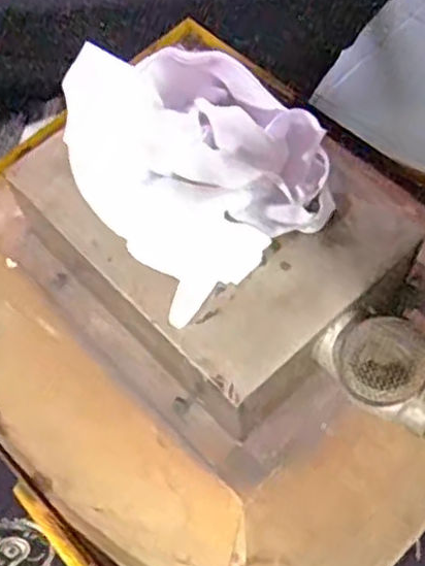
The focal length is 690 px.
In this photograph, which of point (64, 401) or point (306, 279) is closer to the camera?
point (306, 279)

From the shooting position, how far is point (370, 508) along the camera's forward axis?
1.380 feet

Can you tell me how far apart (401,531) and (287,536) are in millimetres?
78

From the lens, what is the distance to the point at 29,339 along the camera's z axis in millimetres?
472

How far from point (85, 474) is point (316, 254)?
0.209 metres

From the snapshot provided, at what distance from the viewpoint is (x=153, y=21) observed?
2.753 feet

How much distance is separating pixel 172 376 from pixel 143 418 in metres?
0.033

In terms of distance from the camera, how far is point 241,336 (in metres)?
0.367

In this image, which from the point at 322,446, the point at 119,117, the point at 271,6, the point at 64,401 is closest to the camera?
the point at 119,117

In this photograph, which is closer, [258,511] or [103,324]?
[258,511]

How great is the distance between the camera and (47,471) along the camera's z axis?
460 millimetres

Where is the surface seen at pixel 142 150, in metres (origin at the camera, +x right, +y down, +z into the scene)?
(-0.036, -0.069, 0.363)

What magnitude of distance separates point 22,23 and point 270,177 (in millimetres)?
629

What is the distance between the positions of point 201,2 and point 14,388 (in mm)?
528

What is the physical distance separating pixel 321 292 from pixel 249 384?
0.067 m

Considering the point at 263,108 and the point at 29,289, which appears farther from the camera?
the point at 29,289

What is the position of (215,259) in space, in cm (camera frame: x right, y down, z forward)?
(0.1, -1.2, 37.5)

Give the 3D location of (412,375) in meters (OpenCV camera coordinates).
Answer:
(0.105, 0.049, 0.366)

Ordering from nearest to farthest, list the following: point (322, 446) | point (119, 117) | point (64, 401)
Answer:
point (119, 117), point (322, 446), point (64, 401)

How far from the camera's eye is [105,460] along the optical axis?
443 mm

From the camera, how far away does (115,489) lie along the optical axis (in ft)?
1.438

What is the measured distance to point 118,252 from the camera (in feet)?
1.268

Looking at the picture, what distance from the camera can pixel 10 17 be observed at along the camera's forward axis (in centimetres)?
86.3
